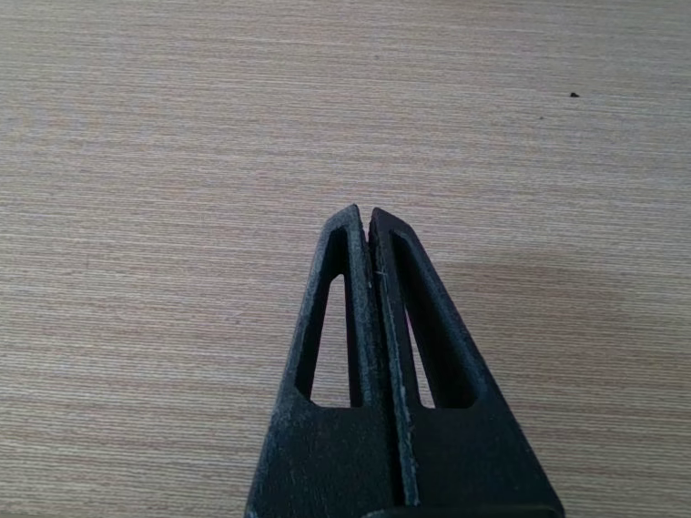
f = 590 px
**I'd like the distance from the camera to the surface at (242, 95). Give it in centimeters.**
The surface at (242, 95) sits about 19.1 cm away.

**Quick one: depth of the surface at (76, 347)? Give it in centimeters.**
It's 14.2 cm away.

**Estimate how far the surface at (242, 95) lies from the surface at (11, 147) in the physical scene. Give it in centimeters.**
Roughly 7.4 cm in a straight line.

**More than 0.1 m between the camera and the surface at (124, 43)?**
Yep

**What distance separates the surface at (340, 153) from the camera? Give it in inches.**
I'd say 7.0 in.

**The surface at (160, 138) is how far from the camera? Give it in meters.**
0.179 m from the camera.

